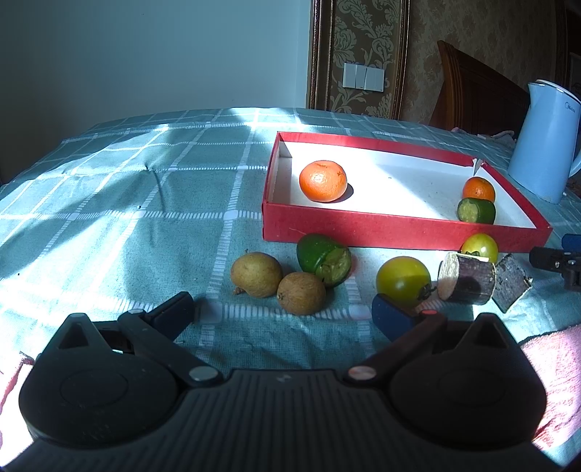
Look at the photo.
> Quick check: the tan fruit seen at [301, 294] wider than 10 mm? Answer yes or no.
yes
> Does the tan fruit seen at [301, 294] or the red box seen at [416, 182] sit farther from the camera?
Probably the red box.
